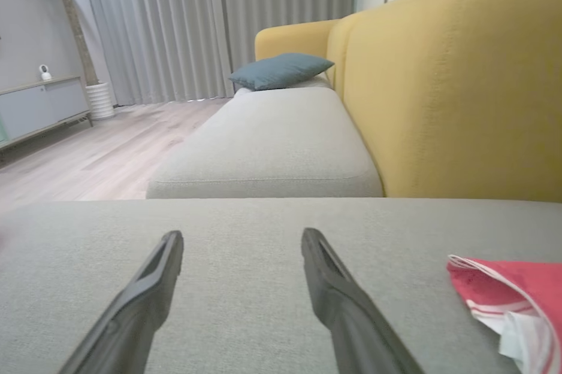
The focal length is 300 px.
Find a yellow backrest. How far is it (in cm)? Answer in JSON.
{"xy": [479, 85], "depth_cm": 43.4}
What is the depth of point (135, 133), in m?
2.593
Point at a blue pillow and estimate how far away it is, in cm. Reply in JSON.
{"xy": [276, 72], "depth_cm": 159.8}
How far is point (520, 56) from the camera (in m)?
0.403
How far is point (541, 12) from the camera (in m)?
0.377
